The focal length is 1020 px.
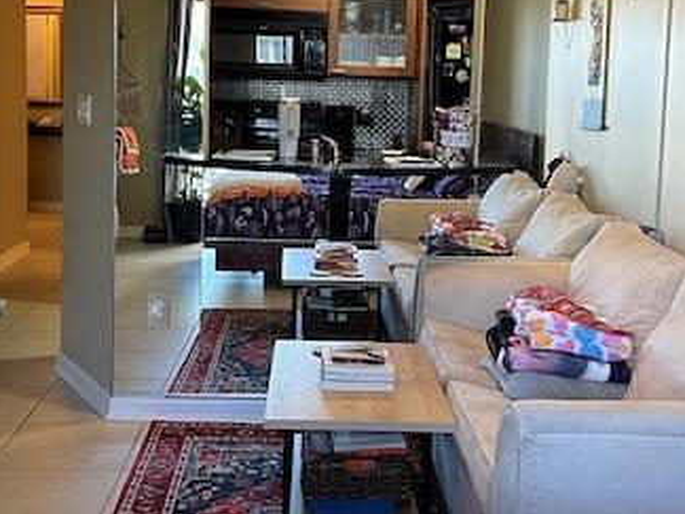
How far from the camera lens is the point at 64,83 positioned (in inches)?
168

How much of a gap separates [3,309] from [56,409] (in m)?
1.64

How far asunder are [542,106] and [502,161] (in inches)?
10.5

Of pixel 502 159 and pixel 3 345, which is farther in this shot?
pixel 3 345

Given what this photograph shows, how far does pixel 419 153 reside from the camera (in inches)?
157

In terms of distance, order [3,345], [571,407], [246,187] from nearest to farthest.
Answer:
1. [571,407]
2. [246,187]
3. [3,345]

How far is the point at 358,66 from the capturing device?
153 inches

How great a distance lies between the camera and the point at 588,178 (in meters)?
4.09

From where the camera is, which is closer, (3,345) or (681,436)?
(681,436)

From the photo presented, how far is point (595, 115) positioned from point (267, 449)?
71.2 inches

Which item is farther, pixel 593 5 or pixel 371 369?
pixel 593 5

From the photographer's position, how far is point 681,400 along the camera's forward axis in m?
2.50

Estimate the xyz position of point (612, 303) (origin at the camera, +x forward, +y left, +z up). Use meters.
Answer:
(3.21, -0.84, -0.14)

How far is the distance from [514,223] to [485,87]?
1.84ft

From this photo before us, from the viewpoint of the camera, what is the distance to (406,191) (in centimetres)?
405

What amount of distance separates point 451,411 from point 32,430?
71.5 inches

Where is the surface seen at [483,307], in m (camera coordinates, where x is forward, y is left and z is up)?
(3.64, -0.50, -0.18)

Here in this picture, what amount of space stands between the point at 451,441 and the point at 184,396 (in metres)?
1.43

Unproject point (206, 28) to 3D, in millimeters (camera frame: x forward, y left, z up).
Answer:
(3811, 516, 863)

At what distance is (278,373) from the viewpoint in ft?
9.46

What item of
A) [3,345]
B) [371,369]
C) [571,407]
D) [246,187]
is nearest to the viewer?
[571,407]

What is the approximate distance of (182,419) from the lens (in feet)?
13.0

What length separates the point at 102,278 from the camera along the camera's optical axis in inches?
160
